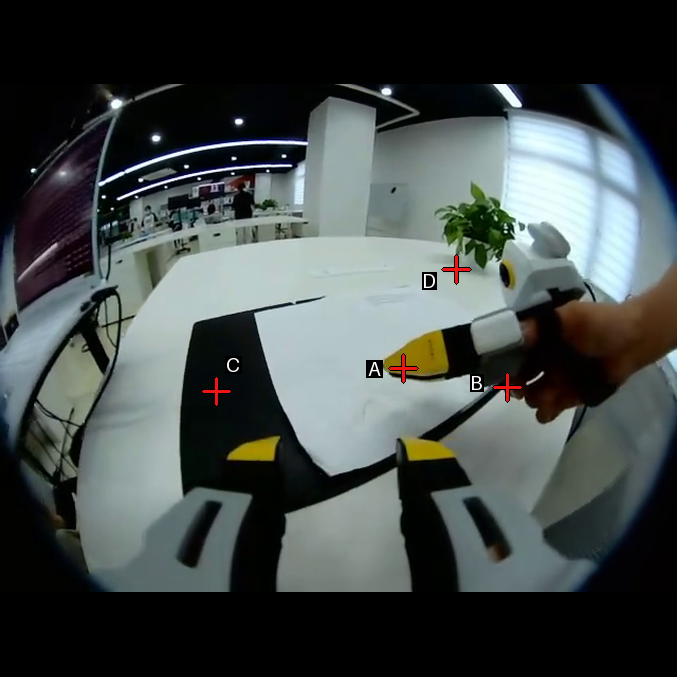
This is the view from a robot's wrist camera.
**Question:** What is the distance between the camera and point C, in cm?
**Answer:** 21

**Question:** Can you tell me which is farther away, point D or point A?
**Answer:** point D

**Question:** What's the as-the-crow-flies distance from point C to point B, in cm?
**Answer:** 29

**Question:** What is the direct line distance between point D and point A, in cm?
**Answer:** 76

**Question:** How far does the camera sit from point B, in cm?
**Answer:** 15

